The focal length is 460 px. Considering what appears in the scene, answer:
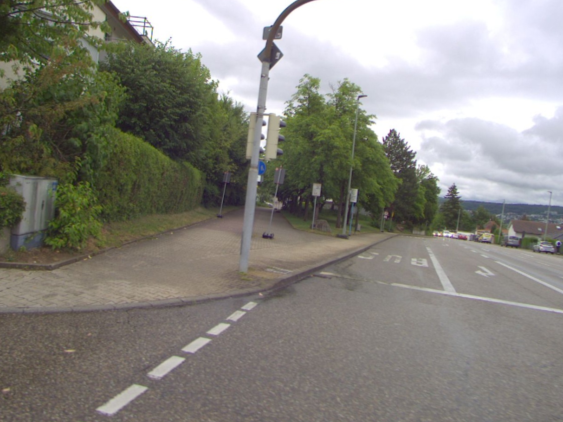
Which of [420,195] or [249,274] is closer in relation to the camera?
[249,274]

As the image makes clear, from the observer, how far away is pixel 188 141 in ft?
63.9

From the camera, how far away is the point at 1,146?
7.04m

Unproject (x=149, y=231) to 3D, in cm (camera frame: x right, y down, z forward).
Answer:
(-392, 60, 1330)

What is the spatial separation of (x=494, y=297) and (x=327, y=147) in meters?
18.4

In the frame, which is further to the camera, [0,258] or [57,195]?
[57,195]

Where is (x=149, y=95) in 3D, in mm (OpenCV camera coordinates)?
(-5210, -4381, 17692)

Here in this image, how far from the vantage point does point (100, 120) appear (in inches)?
356

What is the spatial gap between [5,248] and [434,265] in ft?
52.3

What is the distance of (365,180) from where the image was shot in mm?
37372

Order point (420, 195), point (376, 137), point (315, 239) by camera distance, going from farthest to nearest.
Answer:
point (420, 195) > point (376, 137) > point (315, 239)

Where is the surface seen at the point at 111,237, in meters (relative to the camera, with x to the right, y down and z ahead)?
(-3.86, 0.57, 10.13)

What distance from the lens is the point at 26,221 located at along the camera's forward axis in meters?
6.43

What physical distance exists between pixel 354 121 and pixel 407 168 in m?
43.3

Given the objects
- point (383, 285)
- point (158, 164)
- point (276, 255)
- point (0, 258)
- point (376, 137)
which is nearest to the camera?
point (0, 258)

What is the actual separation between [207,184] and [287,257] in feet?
62.3

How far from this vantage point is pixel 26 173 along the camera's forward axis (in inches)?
284

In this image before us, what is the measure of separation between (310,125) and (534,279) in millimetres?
15631

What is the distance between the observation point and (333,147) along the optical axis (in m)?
28.7

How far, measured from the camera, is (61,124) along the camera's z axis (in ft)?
28.7

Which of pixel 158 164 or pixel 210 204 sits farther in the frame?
pixel 210 204

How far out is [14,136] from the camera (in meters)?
7.45

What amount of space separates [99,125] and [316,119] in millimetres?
22890
